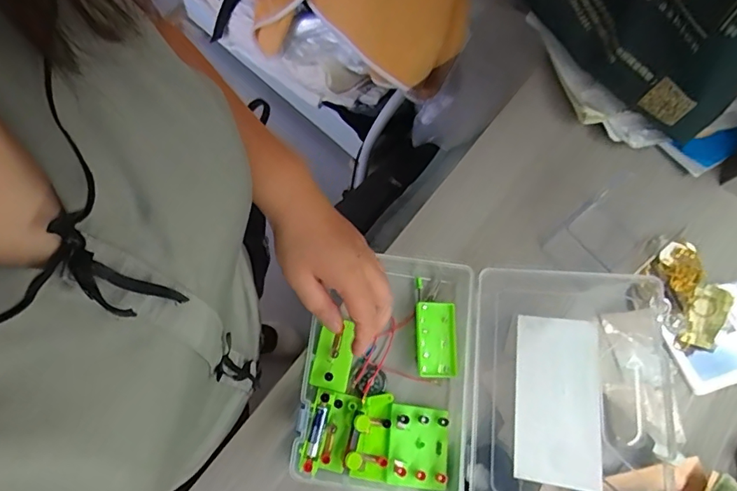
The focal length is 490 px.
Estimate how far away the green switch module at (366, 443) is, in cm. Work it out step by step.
Edges: (372, 395), (364, 480)
True span ≈ 8.3 cm
Span in pixels = √((372 − 364)² + (480 − 395)²) = 85 px
Distance from the camera = focal length × true span ÷ span in pixels = 490 × 8.3 ÷ 85 = 47.8 cm
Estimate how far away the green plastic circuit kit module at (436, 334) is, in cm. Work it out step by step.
Edges: (434, 301), (437, 378)
True span ≈ 7.9 cm
Span in pixels = √((437 − 434)² + (378 − 301)²) = 77 px
Distance from the camera = focal length × true span ÷ span in pixels = 490 × 7.9 ÷ 77 = 50.3 cm
